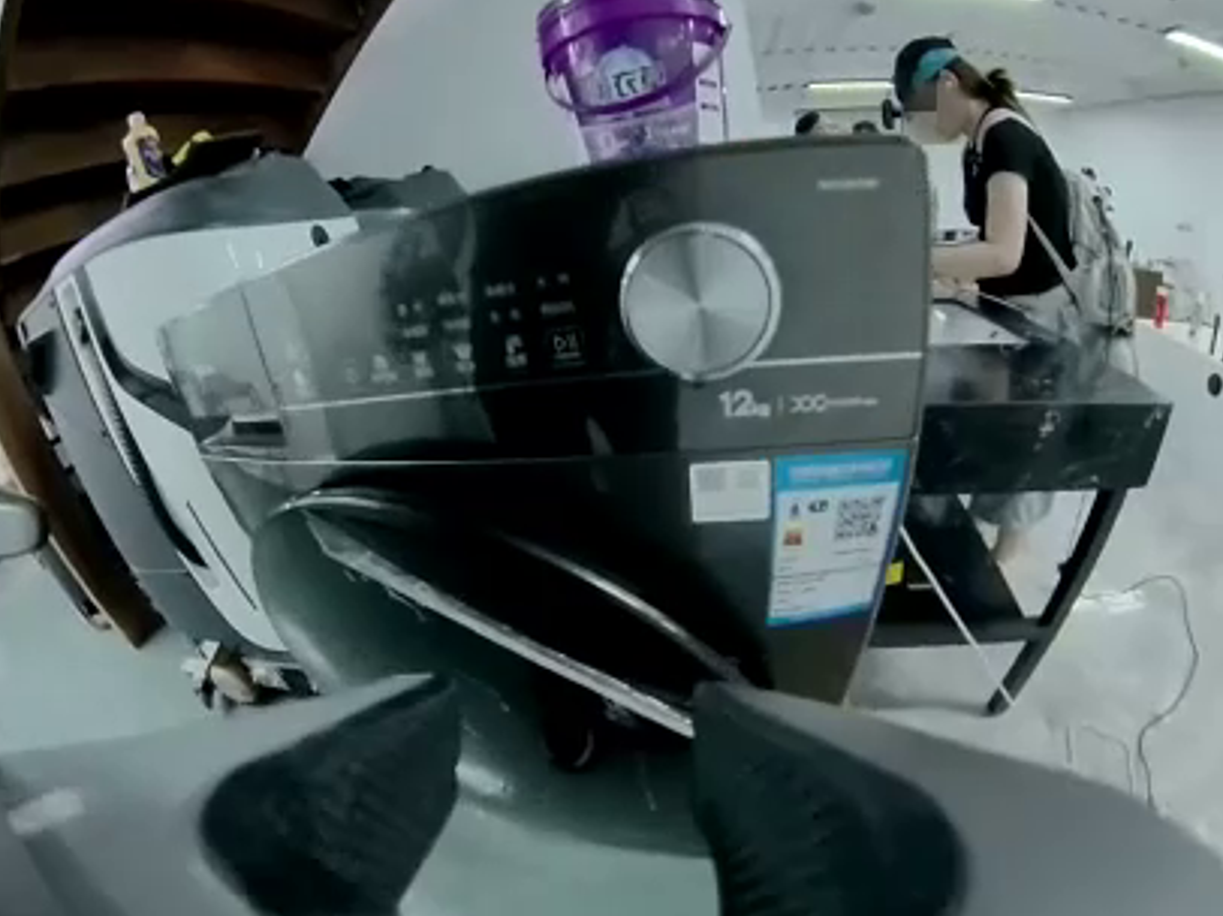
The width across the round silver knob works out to 2.6in.
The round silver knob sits 6.8in from the camera.
